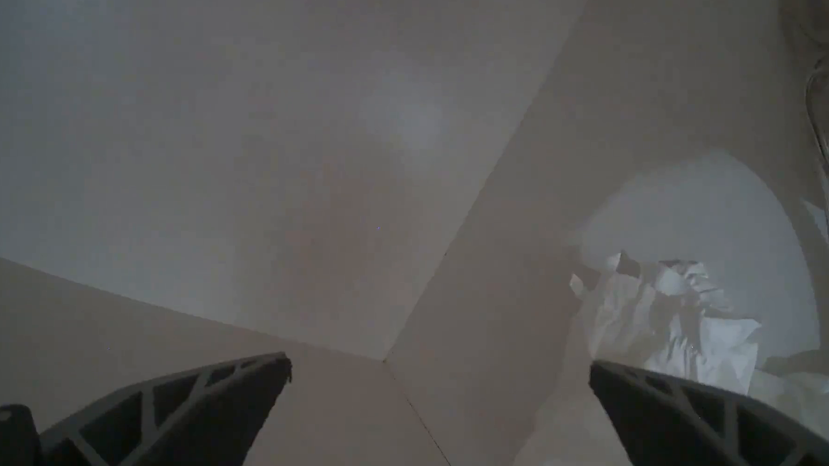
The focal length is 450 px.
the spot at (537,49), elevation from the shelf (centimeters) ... 2.9
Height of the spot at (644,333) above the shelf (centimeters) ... 4.9
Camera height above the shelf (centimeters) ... 32.5
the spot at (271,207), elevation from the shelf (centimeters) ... 20.7
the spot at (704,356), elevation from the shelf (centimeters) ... 4.5
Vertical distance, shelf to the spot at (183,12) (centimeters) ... 34.1
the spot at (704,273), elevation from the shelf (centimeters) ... 0.0
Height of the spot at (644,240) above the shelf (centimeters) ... 0.0
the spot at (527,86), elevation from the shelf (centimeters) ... 1.6
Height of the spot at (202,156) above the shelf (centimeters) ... 28.1
